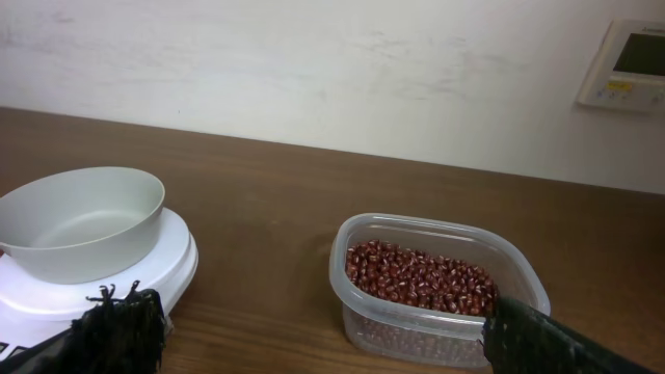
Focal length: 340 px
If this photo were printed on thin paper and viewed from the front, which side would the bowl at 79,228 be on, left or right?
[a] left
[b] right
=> [a] left
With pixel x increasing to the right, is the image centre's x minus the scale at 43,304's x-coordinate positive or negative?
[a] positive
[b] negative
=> [a] positive
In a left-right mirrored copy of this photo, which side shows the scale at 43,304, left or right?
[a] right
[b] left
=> [a] right
